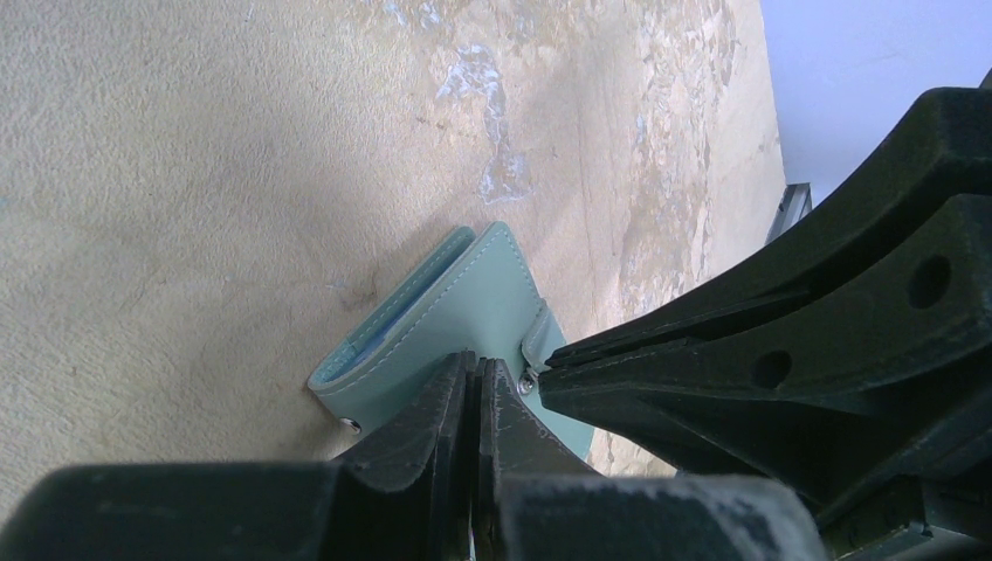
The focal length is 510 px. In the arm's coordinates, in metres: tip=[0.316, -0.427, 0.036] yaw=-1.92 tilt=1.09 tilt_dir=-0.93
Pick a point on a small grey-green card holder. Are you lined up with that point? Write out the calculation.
Small grey-green card holder: pixel (466, 304)
Where the gripper would land if lowered straight down: (477, 365)
Gap right in the picture ≈ 0.001 m
Gap up in the picture ≈ 0.018 m
Picture right, in the arm's axes = (cos(yaw), sin(yaw)) = (cos(-1.92), sin(-1.92)) = (-0.342, -0.940)
Picture up, in the arm's axes = (-sin(yaw), cos(yaw)) = (0.940, -0.342)
Move = gap right × picture right + gap up × picture up = 0.001 × (-0.342, -0.940) + 0.018 × (0.940, -0.342) = (0.017, -0.007) m
New position = tip + move = (0.316, -0.427) + (0.017, -0.007) = (0.333, -0.434) m
Distance to move = √(0.017² + (-0.007)²) = 0.018 m
Lined up (within 0.02 m)? 0.018 < 0.02, so yes
